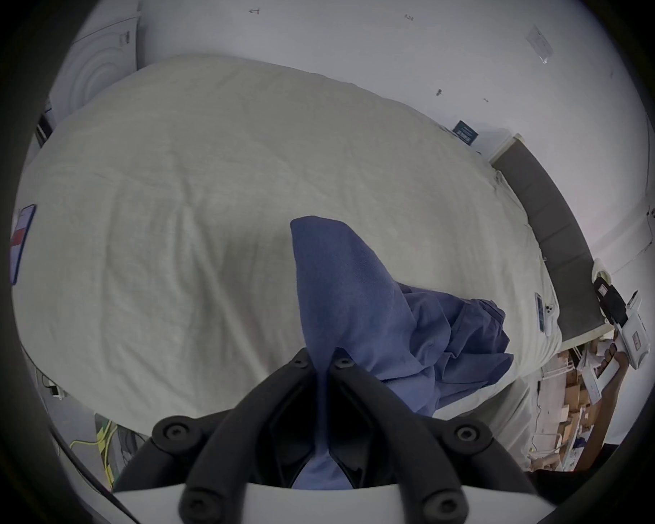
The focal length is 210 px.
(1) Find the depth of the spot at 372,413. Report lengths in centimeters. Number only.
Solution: 5.5
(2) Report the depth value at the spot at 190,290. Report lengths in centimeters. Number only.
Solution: 17.9
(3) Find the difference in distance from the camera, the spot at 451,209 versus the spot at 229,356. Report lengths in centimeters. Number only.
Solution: 26.3
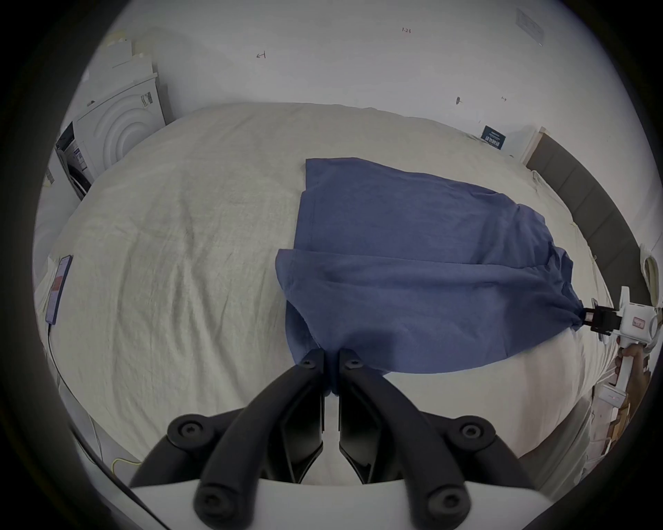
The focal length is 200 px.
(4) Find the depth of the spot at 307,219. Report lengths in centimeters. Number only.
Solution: 23.9
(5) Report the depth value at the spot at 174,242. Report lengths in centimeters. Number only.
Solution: 20.5
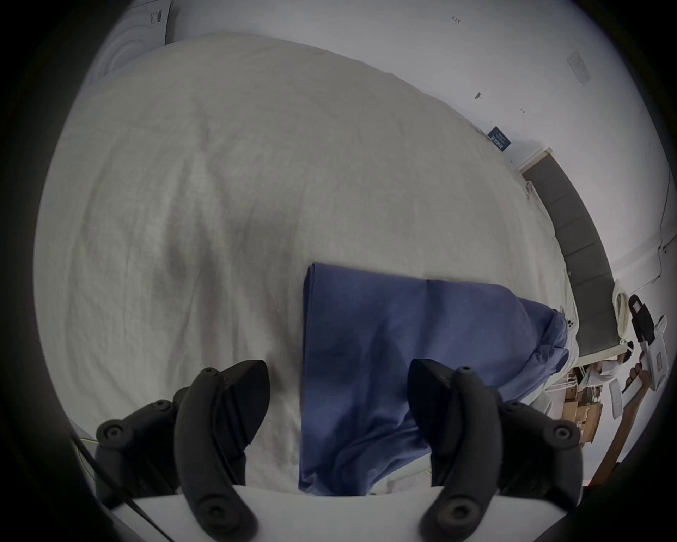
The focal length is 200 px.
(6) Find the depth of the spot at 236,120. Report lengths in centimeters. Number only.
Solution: 15.5
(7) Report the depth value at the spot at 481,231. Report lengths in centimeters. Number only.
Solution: 25.9
